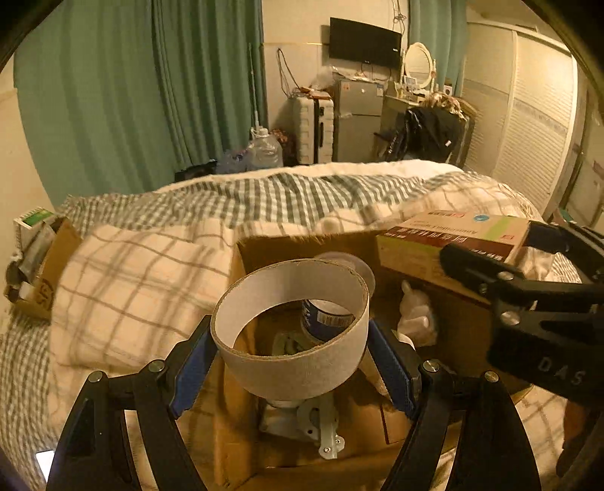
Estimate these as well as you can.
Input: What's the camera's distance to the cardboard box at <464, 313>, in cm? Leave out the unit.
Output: 17.8
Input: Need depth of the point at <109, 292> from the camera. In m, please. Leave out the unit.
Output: 0.199
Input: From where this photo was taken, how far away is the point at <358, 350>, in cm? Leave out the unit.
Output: 9.2
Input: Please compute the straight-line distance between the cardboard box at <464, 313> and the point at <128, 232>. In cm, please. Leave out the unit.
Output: 42.5
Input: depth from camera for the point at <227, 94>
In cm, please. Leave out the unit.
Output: 163.1
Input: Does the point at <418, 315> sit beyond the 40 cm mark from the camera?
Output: no
